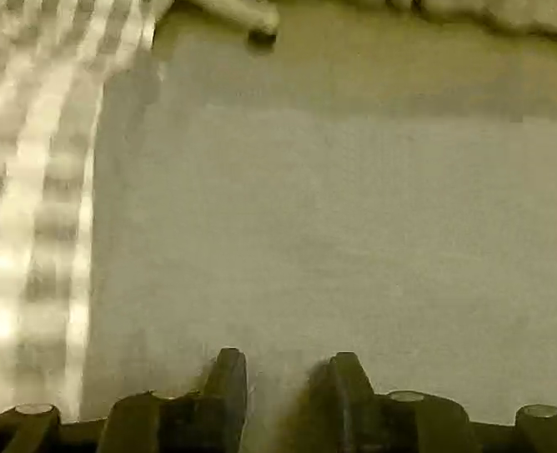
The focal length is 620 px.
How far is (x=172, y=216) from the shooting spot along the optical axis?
227 mm

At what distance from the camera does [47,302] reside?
21.3 cm

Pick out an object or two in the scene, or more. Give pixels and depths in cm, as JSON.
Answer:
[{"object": "grey cloth", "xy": [367, 227], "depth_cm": 22.4}]

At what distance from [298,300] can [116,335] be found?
0.057 meters

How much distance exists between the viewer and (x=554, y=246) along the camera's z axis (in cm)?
22.9

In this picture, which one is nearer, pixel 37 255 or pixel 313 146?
pixel 37 255

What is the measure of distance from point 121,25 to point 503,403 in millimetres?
474

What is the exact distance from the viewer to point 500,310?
19.7 centimetres

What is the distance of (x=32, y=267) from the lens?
224 millimetres

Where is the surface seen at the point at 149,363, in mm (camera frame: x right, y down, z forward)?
(-36, 38, 170)

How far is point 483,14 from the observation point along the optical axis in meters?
1.846

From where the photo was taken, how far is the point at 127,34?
1.729ft

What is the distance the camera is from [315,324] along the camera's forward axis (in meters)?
0.185

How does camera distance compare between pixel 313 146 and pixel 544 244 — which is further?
pixel 313 146

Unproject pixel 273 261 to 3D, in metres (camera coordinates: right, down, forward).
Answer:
(-0.002, 0.012, 0.206)

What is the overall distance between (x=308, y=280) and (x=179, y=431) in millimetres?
107

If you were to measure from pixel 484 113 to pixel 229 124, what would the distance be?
0.134 meters

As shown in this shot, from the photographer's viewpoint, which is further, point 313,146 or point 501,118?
point 501,118
